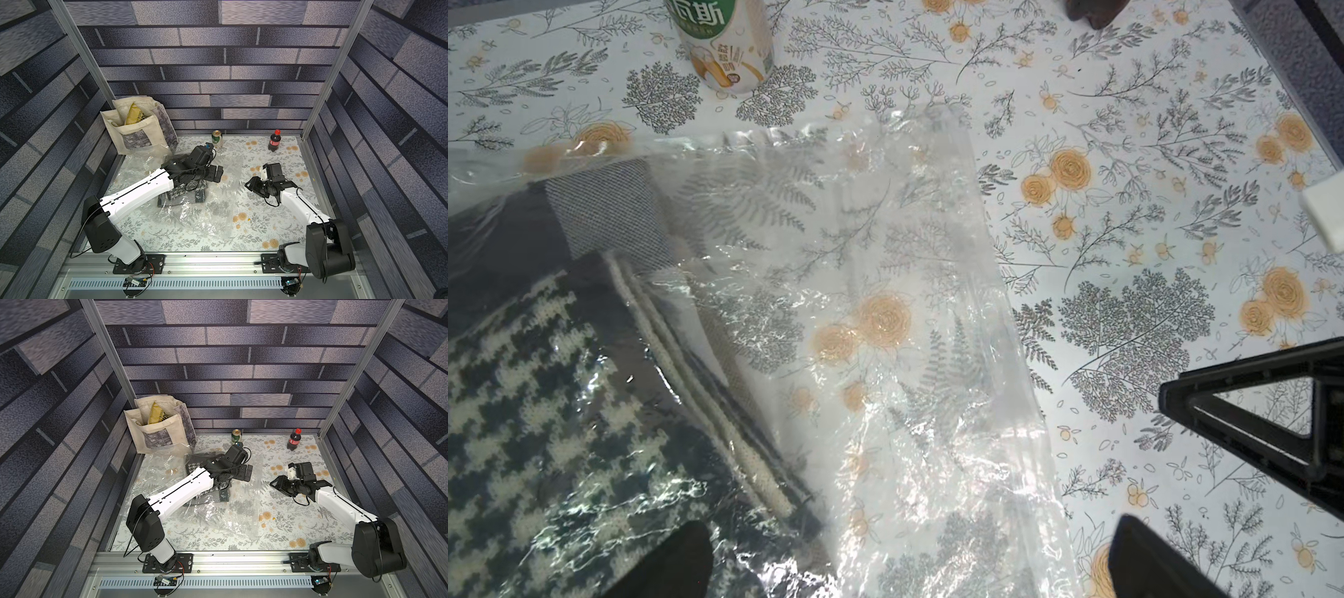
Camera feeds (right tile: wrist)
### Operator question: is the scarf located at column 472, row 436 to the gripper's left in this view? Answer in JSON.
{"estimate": true}

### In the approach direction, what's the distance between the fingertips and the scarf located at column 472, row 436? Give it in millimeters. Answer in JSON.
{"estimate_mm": 71}

